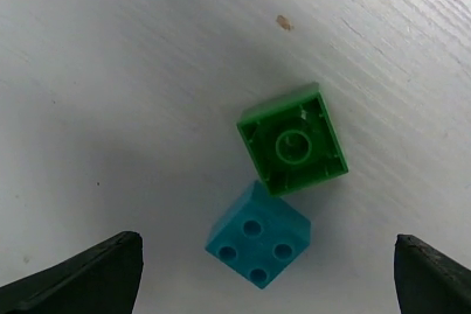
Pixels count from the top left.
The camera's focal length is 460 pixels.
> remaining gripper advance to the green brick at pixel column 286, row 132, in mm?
About 39 millimetres.
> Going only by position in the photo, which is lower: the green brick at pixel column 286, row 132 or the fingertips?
The fingertips.
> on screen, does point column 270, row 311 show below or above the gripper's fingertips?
Below.
